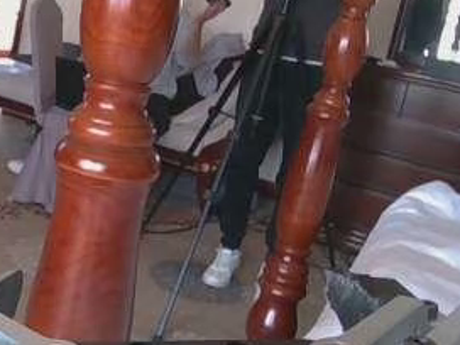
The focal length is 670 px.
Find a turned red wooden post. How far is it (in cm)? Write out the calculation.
Pixel: (82, 290)
Edges: (82, 16), (172, 32)
Apparent size = √((172 − 82)² + (32 − 16)²) = 91 px
Real size ≈ 7.1 cm
Distance from the camera = focal length × real size ÷ apparent size = 670 × 7.1 ÷ 91 = 52.3 cm
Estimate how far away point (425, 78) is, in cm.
301.7
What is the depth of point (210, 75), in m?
3.637
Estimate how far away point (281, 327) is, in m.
1.380
